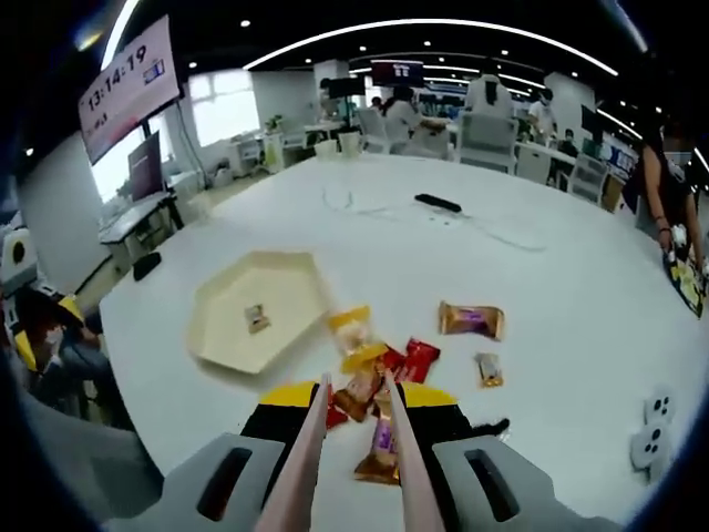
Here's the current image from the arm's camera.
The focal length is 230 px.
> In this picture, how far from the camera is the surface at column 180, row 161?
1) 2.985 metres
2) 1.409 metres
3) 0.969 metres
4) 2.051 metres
1) 2.985 metres
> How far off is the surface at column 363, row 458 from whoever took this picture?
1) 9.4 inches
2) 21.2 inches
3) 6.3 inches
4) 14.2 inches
3) 6.3 inches
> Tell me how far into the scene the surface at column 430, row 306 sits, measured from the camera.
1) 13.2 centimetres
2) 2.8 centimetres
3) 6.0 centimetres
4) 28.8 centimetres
4) 28.8 centimetres
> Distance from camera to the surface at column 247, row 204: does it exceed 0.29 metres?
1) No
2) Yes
2) Yes
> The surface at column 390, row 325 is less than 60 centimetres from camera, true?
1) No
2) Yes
2) Yes
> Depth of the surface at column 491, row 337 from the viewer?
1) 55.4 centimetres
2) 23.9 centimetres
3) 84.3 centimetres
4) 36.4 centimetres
2) 23.9 centimetres
